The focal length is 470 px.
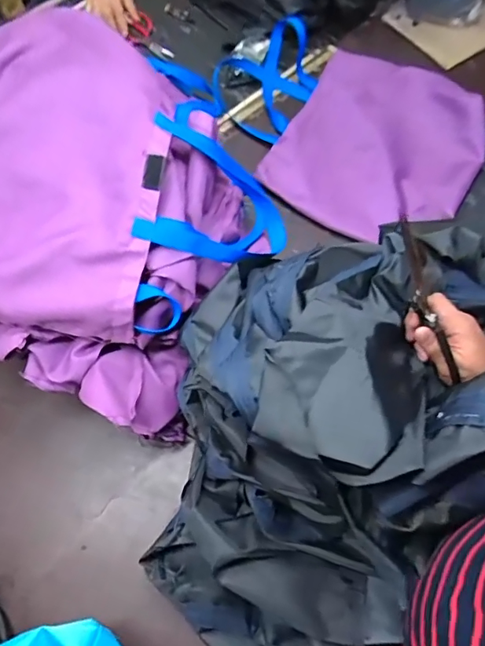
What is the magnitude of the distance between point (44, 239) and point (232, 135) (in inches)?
21.01

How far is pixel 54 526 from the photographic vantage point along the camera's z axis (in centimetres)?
72.6

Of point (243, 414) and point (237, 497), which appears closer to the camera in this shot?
point (243, 414)

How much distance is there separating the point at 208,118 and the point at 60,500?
62.2cm

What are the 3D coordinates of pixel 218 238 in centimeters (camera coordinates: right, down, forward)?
(-3.7, -13.2, 73.4)

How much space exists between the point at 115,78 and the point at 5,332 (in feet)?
1.22

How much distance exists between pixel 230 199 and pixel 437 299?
36.9 centimetres

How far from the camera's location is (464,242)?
550mm

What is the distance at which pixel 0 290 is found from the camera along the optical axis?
61.0 cm

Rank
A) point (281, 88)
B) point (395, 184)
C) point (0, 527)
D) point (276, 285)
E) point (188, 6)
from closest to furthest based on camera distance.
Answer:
point (276, 285), point (0, 527), point (395, 184), point (281, 88), point (188, 6)

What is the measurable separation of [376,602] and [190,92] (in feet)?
3.27

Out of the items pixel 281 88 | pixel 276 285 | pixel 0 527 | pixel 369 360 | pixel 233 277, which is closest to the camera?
pixel 369 360

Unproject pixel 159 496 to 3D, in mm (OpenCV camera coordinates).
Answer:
(-127, 266, 725)

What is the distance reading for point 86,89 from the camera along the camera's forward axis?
0.64 meters

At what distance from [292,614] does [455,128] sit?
3.033 ft

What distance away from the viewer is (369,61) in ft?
3.36

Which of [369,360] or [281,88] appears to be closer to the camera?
[369,360]

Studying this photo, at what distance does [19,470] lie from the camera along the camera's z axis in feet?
2.46

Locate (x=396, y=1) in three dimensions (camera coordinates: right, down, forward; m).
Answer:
(0.362, -0.753, 1.101)

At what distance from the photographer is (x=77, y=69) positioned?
64.1 cm

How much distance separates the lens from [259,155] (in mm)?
1009

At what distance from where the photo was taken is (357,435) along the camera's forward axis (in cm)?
44.2
